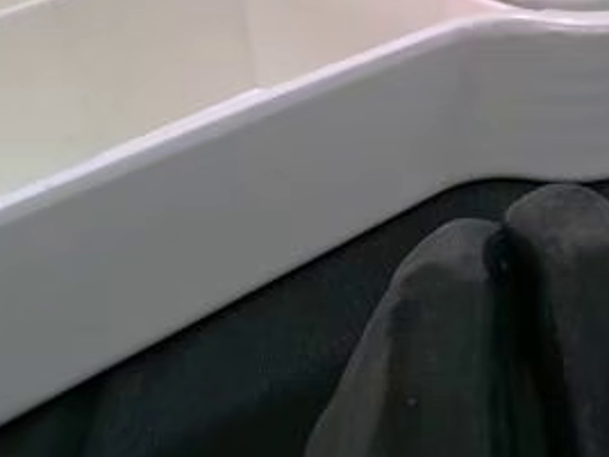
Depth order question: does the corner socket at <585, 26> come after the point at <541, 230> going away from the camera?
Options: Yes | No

Yes

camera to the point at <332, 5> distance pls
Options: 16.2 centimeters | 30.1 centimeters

16.2 centimeters

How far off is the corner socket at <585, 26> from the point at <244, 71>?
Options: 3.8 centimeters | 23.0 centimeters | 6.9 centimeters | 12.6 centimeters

6.9 centimeters

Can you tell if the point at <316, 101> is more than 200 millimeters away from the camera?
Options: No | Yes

No

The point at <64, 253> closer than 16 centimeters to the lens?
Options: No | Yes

Yes

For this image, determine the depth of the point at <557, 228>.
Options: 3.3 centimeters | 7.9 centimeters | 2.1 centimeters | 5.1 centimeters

7.9 centimeters

